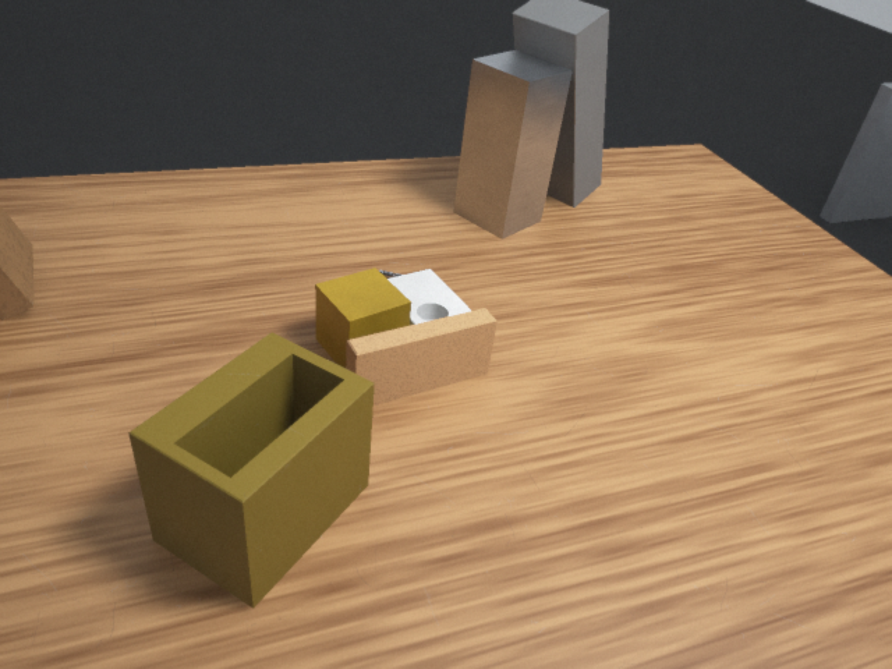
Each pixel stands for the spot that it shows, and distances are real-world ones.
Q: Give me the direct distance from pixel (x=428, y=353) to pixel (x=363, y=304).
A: 4.3 cm
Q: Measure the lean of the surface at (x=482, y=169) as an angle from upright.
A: 0°
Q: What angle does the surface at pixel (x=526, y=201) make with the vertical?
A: 0°
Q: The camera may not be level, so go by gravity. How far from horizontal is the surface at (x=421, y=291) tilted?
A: 0°
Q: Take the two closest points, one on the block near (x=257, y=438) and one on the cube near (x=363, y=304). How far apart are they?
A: 5.3 cm
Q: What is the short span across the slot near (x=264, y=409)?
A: 2.6 cm
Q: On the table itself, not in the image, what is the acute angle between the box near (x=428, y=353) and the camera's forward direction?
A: 57°
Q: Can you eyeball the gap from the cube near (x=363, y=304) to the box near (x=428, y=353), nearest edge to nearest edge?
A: 1.4 cm
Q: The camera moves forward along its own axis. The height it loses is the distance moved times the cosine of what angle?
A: 53°
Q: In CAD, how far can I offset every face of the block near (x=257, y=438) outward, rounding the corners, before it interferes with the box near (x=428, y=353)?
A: 3.3 cm
